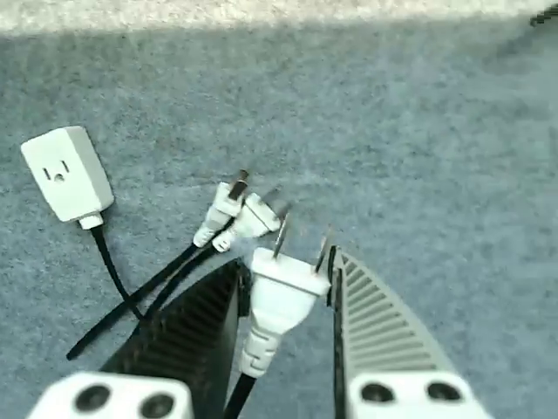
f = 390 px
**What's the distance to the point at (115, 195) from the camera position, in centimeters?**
~22.8 cm

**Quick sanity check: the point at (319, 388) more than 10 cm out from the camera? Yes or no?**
yes

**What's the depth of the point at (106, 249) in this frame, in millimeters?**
~235 mm

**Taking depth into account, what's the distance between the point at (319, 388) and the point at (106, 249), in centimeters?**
~15.8 cm

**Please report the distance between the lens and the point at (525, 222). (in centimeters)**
~21.1 cm

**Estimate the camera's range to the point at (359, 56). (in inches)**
~7.7 in

